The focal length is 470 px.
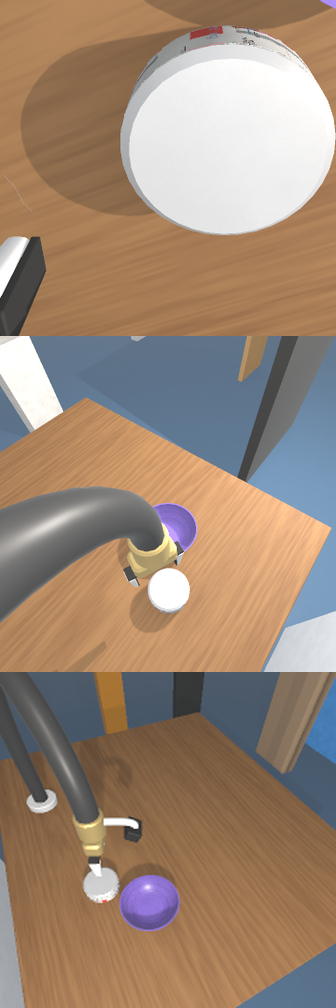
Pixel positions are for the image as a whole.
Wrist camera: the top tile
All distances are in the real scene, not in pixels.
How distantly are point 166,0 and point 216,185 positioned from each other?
0.08 metres

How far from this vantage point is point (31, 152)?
0.749ft

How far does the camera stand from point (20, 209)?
24.6 centimetres

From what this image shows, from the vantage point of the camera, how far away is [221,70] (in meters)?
0.17

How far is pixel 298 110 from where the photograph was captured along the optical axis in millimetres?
172

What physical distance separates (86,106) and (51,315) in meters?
0.14

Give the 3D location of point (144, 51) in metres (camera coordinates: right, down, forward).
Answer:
(-0.010, -0.049, 0.200)

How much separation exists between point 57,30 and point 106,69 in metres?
0.03

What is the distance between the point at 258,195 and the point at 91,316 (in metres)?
0.14

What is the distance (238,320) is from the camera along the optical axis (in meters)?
0.28

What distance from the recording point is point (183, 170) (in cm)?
18.8

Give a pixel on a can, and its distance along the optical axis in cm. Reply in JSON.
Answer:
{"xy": [227, 132], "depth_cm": 17.8}

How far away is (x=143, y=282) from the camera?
10.50 inches

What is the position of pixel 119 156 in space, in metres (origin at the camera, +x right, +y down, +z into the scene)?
(-0.023, -0.006, 0.227)

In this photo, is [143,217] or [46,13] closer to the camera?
[46,13]

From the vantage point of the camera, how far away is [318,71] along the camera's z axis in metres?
0.20
